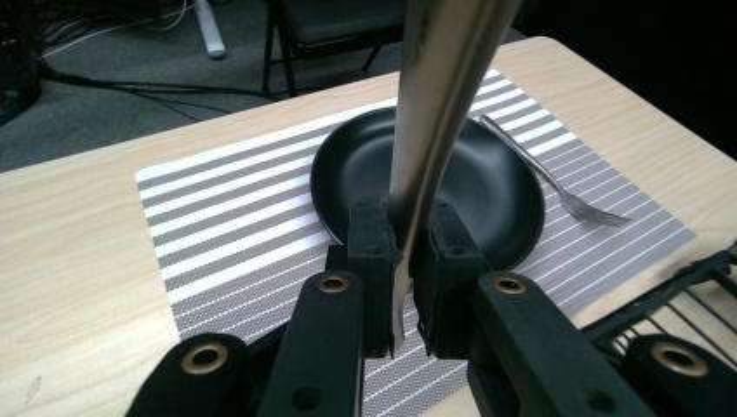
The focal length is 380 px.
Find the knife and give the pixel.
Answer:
(435,113)

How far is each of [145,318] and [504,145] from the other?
35.0 centimetres

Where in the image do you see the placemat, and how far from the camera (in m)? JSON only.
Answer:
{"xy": [226, 216], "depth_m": 0.336}

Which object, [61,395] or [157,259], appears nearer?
[61,395]

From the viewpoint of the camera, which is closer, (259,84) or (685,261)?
(685,261)

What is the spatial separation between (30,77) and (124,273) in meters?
1.485

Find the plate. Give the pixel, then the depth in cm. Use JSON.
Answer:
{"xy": [506, 193], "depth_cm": 35.6}

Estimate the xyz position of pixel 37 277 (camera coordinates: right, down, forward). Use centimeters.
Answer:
(-25.7, 5.3, 29.0)

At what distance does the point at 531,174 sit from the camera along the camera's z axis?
356 mm

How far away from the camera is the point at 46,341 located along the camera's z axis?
26.3 cm

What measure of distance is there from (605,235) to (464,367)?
0.194 metres

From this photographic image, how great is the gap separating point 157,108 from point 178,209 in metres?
1.209

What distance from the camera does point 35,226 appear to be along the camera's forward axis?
317 mm

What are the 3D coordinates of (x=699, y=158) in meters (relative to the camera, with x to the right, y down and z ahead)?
(0.377, -0.057, 0.426)

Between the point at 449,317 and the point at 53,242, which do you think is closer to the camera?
the point at 449,317

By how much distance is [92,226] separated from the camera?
321 mm

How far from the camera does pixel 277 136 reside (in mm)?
402

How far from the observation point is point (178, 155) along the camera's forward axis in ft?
1.234

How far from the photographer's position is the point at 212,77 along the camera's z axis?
56.87 inches

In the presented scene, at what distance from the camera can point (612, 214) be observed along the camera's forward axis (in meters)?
0.345
